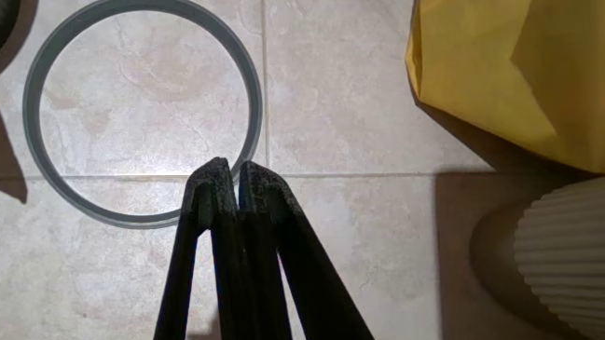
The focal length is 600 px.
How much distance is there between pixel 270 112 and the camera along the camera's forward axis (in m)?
0.66

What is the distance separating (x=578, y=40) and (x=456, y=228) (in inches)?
8.91

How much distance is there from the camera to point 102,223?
610 millimetres

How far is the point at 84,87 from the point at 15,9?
0.367 feet

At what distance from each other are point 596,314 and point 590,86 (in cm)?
18.2

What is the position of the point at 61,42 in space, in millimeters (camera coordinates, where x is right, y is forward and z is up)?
(-265, 632, 142)

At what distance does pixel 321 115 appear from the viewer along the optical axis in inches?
26.39

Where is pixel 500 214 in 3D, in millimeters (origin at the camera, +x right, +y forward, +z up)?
(194, 650, -46)

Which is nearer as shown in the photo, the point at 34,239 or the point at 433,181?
the point at 34,239

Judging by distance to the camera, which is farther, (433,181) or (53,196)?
(433,181)

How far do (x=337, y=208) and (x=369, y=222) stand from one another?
0.120 feet

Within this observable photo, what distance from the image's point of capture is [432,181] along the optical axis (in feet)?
2.23

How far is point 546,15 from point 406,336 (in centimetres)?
33.0

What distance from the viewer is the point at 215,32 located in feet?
2.18

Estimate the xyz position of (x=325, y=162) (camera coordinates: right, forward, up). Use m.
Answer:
(0.021, 0.663, 0.008)

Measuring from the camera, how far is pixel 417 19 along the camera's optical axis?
681 millimetres

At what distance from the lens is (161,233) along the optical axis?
2.032ft

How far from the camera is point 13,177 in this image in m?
0.60

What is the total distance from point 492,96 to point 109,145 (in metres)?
0.38

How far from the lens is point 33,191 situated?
602 mm
